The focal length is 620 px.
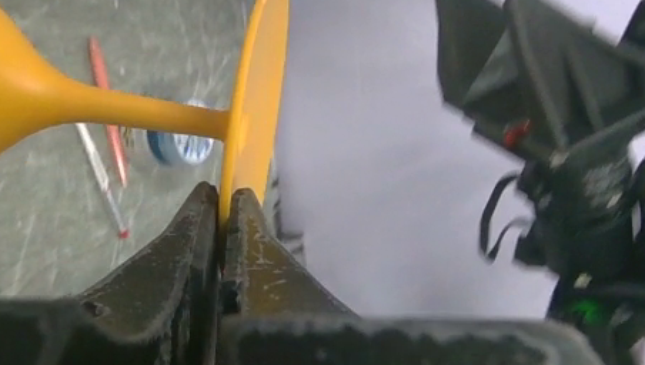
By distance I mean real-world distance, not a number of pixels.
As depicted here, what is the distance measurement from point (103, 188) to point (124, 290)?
0.50 meters

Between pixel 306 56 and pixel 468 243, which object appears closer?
pixel 468 243

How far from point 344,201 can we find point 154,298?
75.1 cm

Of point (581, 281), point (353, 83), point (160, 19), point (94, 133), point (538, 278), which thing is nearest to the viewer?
point (581, 281)

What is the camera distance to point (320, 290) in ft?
0.29

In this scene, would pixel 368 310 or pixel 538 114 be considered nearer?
pixel 538 114

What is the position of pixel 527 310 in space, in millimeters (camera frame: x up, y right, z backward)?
(-142, 228, -736)

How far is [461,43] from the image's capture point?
0.34 metres

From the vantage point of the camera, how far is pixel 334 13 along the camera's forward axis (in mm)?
809

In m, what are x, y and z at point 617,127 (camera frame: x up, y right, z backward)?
(0.027, 0.142, -0.313)

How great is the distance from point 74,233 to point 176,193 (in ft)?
0.45

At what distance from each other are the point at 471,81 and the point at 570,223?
10.2cm

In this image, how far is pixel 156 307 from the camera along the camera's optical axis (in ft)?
0.26

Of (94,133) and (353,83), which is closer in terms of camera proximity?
(94,133)

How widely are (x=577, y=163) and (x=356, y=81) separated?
19.67 inches

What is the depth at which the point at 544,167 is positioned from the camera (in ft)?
1.19

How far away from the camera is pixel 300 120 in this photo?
0.85 meters

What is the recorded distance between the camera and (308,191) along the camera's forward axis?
33.65 inches

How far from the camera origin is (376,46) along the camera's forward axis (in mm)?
787

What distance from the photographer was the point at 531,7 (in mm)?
283

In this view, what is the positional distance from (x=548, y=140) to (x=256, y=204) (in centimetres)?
21.3

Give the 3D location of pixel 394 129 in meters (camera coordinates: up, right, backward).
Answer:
(0.068, 0.088, -0.786)

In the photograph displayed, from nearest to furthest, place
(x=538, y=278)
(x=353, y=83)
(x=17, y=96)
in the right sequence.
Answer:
1. (x=17, y=96)
2. (x=538, y=278)
3. (x=353, y=83)
